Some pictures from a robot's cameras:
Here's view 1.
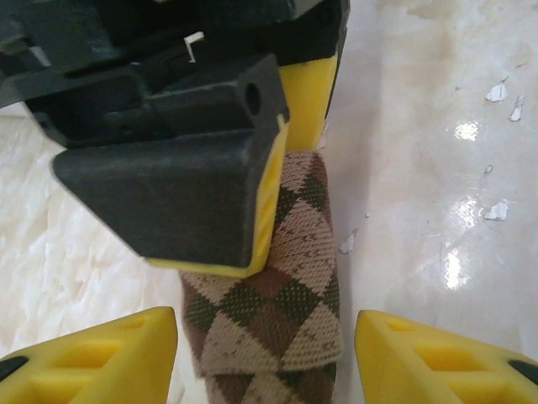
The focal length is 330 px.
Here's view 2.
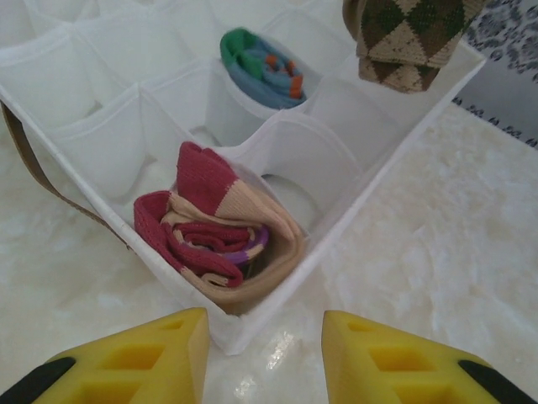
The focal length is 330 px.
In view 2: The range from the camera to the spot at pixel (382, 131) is 11in.
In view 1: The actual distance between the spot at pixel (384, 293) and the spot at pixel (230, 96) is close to 4in.
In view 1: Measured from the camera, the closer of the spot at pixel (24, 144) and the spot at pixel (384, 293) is the spot at pixel (384, 293).
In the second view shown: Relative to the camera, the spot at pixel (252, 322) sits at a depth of 5in.
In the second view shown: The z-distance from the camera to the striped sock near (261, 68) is 9in.
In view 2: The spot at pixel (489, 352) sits 10in from the camera.
